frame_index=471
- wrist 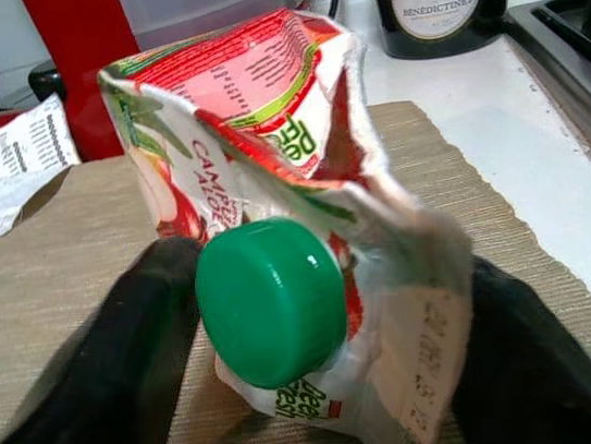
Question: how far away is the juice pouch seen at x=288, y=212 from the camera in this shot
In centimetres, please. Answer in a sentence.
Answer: I'd say 8.3 cm.

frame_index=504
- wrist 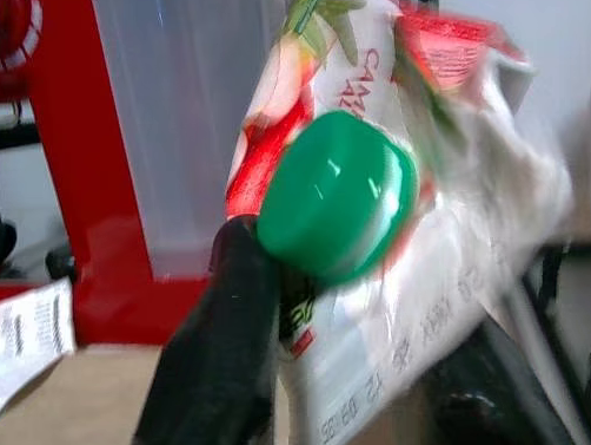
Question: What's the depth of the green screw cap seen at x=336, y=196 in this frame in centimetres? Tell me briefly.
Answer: Somewhere near 7.2 cm.

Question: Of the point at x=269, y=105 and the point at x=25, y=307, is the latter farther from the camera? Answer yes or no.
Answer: Yes

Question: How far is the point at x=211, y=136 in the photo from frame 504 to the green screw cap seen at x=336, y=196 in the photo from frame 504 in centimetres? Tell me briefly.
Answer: Estimated: 22.9 cm.

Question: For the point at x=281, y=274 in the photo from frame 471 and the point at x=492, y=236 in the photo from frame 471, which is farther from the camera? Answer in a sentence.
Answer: The point at x=492, y=236 in the photo from frame 471 is deeper.

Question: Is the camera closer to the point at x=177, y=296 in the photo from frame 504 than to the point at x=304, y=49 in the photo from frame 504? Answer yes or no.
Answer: No

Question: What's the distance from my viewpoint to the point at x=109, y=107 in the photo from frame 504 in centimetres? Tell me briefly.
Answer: Close to 27.9 cm.

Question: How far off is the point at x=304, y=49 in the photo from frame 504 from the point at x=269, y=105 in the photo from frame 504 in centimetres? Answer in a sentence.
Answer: It's about 1.6 cm.

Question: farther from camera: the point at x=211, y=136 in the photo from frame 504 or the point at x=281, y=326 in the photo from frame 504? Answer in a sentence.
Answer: My answer is the point at x=211, y=136 in the photo from frame 504.

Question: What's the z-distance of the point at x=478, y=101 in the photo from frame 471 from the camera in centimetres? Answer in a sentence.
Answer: The point at x=478, y=101 in the photo from frame 471 sits about 24.0 cm away.

